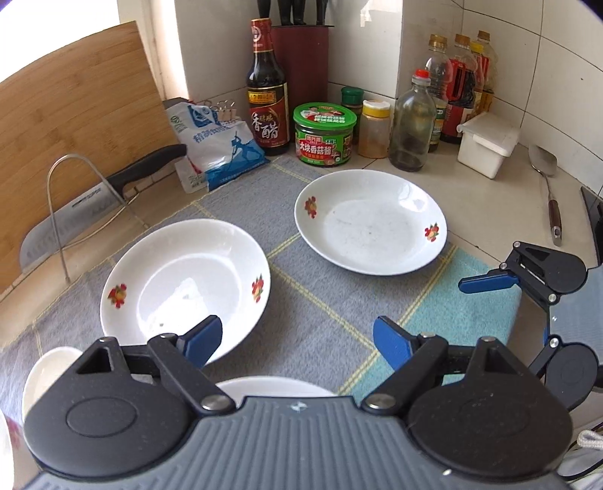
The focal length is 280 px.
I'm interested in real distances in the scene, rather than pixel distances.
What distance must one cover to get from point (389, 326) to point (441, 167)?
44.5 cm

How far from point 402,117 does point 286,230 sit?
260 millimetres

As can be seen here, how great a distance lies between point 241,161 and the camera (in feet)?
1.363

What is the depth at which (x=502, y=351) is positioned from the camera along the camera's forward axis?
0.242 ft

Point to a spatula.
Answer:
(550,189)

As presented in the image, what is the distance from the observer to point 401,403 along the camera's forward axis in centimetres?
5.7

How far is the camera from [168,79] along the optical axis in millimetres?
416

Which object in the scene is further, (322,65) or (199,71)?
(322,65)

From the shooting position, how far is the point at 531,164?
1.645ft

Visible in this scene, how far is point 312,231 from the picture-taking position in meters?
0.327

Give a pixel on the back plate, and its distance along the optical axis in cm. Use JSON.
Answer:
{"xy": [371, 226], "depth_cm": 34.1}

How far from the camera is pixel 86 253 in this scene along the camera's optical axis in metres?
0.330

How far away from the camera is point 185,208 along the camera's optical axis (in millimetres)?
386

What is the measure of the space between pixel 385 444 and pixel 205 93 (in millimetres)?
536

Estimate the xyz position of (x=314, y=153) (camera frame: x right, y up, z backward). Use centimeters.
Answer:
(2.6, 16.1, -43.3)

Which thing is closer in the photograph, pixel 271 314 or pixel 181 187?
pixel 271 314

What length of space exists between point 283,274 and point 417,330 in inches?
5.96

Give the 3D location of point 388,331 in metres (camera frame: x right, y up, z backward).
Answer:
(0.042, -0.037, -0.125)

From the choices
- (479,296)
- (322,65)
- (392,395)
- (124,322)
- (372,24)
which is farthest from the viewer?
(322,65)
